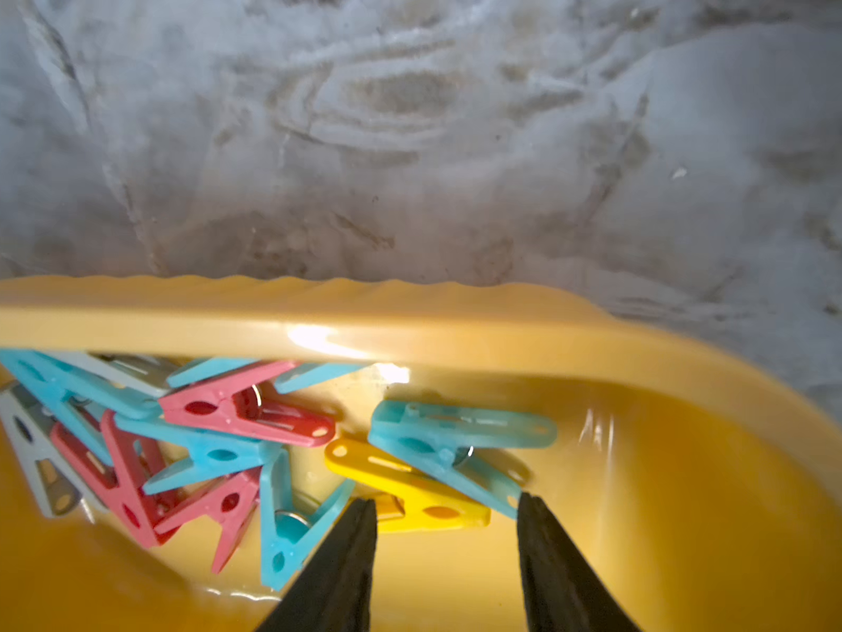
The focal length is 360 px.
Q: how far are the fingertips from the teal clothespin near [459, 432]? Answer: Roughly 2 centimeters.
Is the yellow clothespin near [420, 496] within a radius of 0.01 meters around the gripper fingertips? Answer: No
